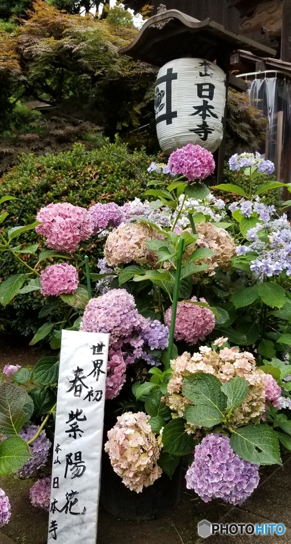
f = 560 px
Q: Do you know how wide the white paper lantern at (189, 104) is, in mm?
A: 435
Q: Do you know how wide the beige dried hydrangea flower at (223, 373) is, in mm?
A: 242
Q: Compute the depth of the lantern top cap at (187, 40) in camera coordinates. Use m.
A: 3.499
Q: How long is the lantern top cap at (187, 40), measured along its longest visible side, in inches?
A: 38.0
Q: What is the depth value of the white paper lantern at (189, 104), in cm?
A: 346.5
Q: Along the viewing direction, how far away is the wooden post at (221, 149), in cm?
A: 385.0
